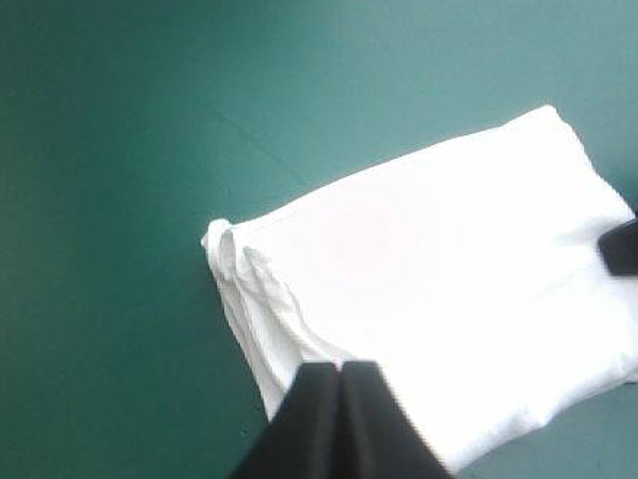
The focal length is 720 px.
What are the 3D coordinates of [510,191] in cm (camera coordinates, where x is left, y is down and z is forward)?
(-11.3, -2.8, 42.0)

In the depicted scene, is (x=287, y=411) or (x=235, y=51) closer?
(x=287, y=411)

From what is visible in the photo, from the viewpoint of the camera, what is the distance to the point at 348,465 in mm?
95

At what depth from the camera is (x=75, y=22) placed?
1.567 feet

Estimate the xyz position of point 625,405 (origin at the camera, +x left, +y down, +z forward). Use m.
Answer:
(-0.162, 0.088, 0.381)

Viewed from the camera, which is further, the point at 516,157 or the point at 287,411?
the point at 516,157

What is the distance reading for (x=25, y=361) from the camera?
40.7cm

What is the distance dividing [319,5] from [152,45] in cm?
11.2

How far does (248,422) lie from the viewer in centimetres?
39.0

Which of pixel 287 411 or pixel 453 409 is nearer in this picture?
pixel 287 411

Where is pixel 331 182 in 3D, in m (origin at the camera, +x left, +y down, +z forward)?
(-0.007, -0.034, 0.430)

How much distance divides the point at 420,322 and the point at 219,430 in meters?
0.123

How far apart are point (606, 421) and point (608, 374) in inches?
0.96

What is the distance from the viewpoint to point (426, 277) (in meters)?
0.406

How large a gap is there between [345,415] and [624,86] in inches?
16.00

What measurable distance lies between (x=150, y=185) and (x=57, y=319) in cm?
9.3

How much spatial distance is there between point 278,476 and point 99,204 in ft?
1.240

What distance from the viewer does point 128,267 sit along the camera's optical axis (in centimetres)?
42.2

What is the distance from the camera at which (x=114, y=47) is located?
470mm

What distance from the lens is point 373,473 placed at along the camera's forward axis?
0.083m

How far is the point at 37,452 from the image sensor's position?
392mm
